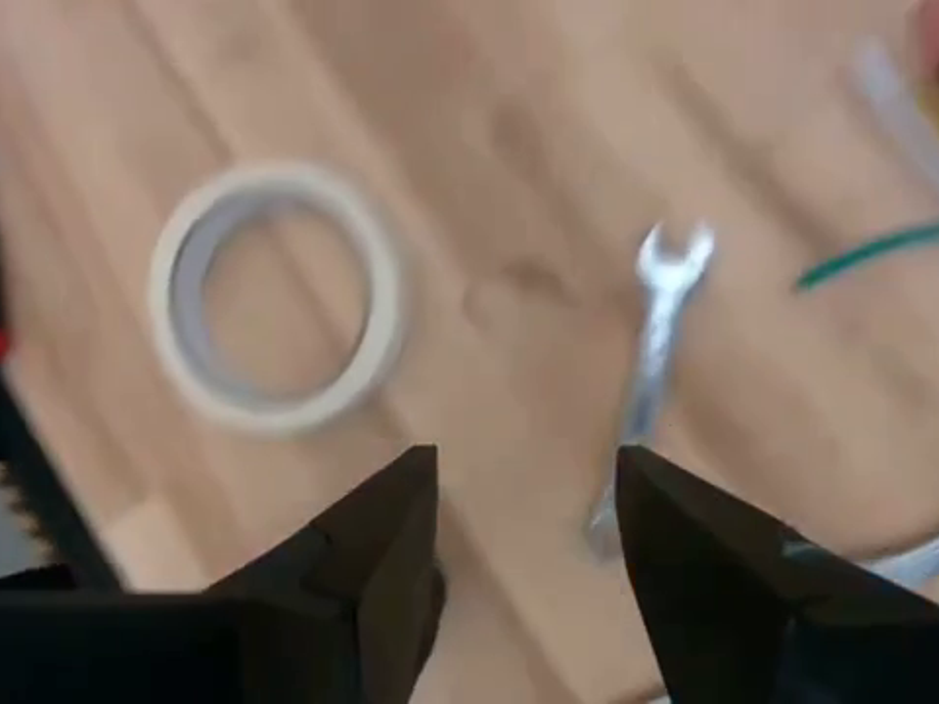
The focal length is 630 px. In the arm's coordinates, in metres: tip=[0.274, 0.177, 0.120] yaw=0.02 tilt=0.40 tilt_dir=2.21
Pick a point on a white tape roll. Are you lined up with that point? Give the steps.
White tape roll: at (278, 294)
Going straight down, the gripper lands at: (577, 392)
Offset right in the picture ≈ -0.117 m
Offset up in the picture ≈ 0.037 m
Picture right, in the arm's axes = (cos(yaw), sin(yaw)) = (cos(0.02), sin(0.02)) = (1.000, 0.020)
Picture up, in the arm's axes = (-sin(yaw), cos(yaw)) = (-0.020, 1.000)
Move = offset right * picture right + offset up * picture up = -0.117 * (1.000, 0.020) + 0.037 * (-0.020, 1.000) = (-0.118, 0.035) m
New position = tip + move = (0.274, 0.177) + (-0.118, 0.035) = (0.156, 0.212) m
Distance to move = sqrt((-0.118)^2 + 0.035^2) = 0.123 m
Lined up (within 0.02 m)? 0.123 >= 0.02, so no
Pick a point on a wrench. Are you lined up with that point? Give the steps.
Wrench: at (650, 372)
Going straight down, the gripper lands at: (577, 392)
Offset right in the picture ≈ 0.025 m
Offset up in the picture ≈ 0.008 m
Picture right, in the arm's axes = (cos(yaw), sin(yaw)) = (cos(0.02), sin(0.02)) = (1.000, 0.020)
Picture up, in the arm's axes = (-sin(yaw), cos(yaw)) = (-0.020, 1.000)
Move = offset right * picture right + offset up * picture up = 0.025 * (1.000, 0.020) + 0.008 * (-0.020, 1.000) = (0.025, 0.009) m
New position = tip + move = (0.274, 0.177) + (0.025, 0.009) = (0.299, 0.186) m
Distance to move = sqrt(0.025^2 + 0.009^2) = 0.027 m
Lined up (within 0.02 m)? 0.027 >= 0.02, so no
